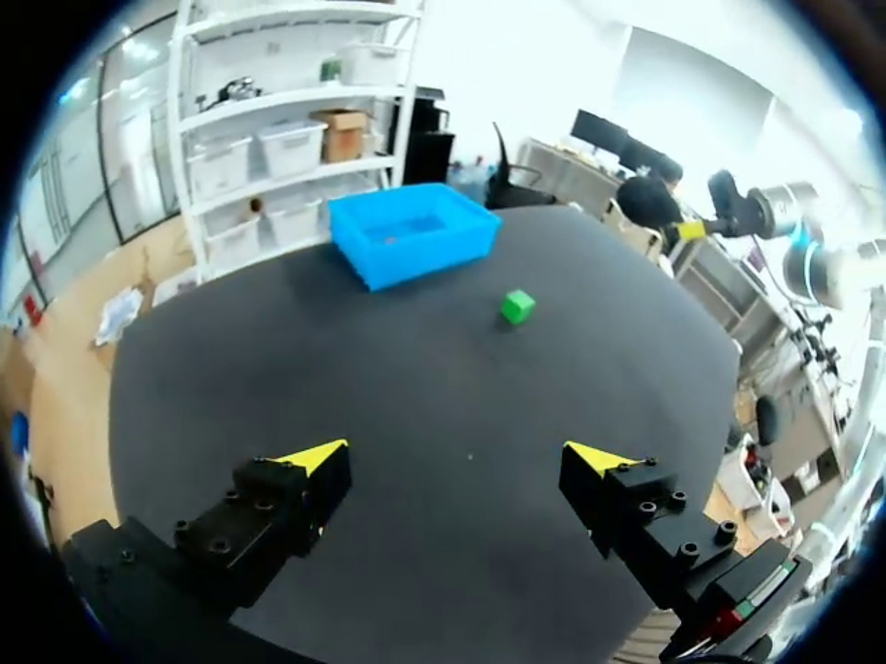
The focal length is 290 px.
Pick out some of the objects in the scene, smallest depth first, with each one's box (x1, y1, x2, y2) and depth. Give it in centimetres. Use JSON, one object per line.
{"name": "green cube", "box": [501, 290, 536, 325], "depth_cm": 37.0}
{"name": "blue plastic bin", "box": [328, 184, 501, 290], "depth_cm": 46.7}
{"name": "white storage box", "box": [259, 120, 327, 178], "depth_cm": 91.6}
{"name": "cardboard box", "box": [310, 109, 368, 163], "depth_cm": 105.0}
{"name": "white storage box", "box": [208, 217, 260, 273], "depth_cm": 110.0}
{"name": "white metal shelf", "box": [191, 156, 396, 216], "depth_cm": 113.3}
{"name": "white storage box", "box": [267, 199, 321, 248], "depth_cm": 126.1}
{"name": "white metal shelf", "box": [210, 231, 331, 278], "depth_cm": 140.7}
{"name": "black office chair", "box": [486, 123, 557, 210], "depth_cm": 146.3}
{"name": "black computer monitor", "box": [619, 137, 663, 173], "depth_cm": 197.3}
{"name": "black computer monitor", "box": [572, 111, 629, 155], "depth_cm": 219.2}

